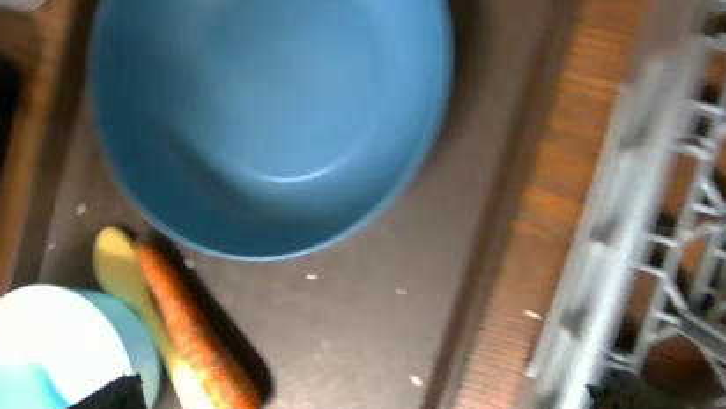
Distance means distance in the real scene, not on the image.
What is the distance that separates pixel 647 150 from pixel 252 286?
0.761 feet

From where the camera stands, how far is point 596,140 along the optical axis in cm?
29.9

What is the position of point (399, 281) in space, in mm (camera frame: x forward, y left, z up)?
(326, -21, -44)

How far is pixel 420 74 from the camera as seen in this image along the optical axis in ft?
0.982

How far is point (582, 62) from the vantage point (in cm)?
30.2

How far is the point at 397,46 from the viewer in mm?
321

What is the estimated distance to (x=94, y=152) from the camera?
37.8 cm

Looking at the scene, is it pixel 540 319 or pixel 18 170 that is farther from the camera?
pixel 18 170

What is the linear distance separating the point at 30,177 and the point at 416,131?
0.278m

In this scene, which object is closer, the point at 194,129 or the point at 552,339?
the point at 552,339

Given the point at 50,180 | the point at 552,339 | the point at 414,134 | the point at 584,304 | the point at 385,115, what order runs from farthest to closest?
the point at 50,180 → the point at 385,115 → the point at 414,134 → the point at 552,339 → the point at 584,304

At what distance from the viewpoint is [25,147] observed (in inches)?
15.49

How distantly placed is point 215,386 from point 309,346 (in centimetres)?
5.8

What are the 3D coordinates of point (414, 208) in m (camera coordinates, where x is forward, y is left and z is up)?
(0.324, -0.030, -0.003)

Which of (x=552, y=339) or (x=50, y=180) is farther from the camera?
(x=50, y=180)

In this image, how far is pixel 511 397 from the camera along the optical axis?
0.310m

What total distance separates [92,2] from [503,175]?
0.289 m

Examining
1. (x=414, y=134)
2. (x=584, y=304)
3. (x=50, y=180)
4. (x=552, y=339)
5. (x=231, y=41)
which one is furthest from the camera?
(x=50, y=180)

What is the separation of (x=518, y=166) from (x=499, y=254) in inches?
1.93

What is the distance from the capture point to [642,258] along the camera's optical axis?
284mm

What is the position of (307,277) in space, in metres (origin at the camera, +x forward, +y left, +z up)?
(0.341, 0.033, -0.044)

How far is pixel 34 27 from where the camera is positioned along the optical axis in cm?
39.1

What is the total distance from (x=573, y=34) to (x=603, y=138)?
57 millimetres
